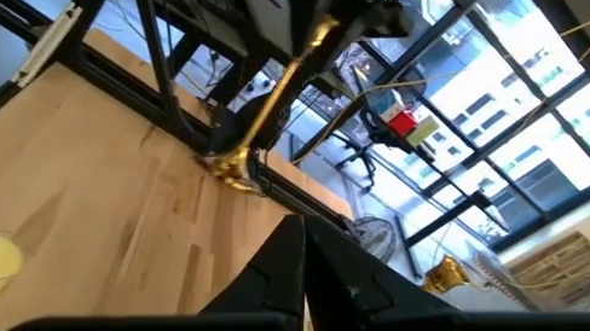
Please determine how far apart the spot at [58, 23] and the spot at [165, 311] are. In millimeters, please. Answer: distance from the spot at [58, 23] to the spot at [165, 311] is roughly 460 mm
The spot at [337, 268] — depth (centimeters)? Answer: In this image, the depth of the spot at [337, 268] is roughly 7.3 cm.
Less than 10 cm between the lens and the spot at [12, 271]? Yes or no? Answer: No.
